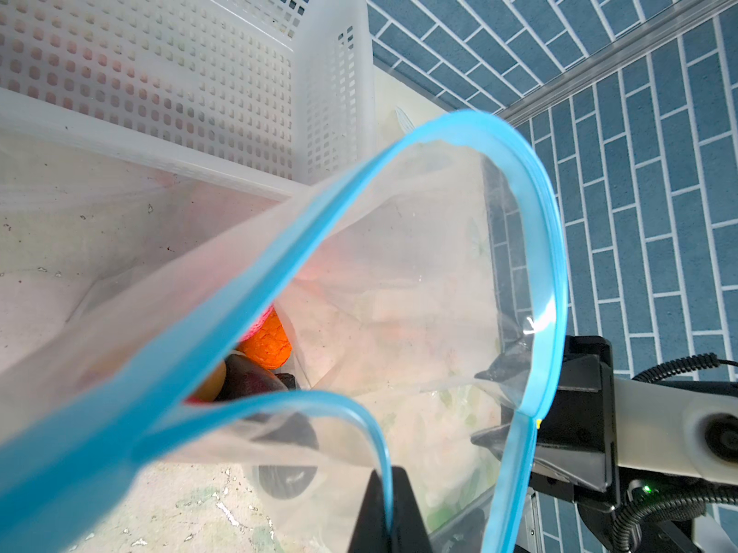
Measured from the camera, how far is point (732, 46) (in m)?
0.469

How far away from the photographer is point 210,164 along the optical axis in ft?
0.808

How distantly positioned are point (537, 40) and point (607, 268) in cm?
40.3

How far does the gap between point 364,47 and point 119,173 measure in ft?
0.908

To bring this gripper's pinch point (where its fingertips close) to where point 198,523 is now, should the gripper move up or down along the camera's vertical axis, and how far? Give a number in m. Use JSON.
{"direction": "down", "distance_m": 0.159}

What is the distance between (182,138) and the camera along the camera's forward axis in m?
0.333

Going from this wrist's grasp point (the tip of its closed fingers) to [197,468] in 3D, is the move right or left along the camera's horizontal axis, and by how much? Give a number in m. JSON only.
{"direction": "left", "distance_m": 0.167}

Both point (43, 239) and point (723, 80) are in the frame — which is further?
point (723, 80)

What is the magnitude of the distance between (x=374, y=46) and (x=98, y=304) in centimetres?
52.7

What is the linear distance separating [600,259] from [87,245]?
75.0 cm

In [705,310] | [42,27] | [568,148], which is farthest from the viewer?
[568,148]

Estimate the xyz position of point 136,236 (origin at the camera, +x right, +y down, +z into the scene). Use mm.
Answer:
(-210, -33, 298)

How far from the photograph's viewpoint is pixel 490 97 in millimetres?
686

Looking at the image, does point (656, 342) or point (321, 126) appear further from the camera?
point (656, 342)

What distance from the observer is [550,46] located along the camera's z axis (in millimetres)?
566

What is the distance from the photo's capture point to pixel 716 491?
0.418 ft

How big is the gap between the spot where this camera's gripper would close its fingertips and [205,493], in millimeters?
292

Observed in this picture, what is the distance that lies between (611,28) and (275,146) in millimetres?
603

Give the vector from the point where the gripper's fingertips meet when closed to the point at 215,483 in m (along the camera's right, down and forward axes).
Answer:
(-0.154, 0.131, 0.208)

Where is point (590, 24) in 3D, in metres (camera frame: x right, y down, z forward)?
(0.372, -0.390, 0.530)

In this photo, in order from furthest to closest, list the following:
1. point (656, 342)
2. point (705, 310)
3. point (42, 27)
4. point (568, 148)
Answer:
point (568, 148)
point (656, 342)
point (705, 310)
point (42, 27)

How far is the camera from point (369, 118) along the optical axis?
35.7 centimetres

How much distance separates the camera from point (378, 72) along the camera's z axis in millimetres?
538

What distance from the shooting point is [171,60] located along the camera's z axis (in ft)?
1.114

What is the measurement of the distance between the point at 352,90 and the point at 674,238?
566 millimetres

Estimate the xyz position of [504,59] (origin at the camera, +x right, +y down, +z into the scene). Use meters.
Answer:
(0.251, -0.370, 0.587)
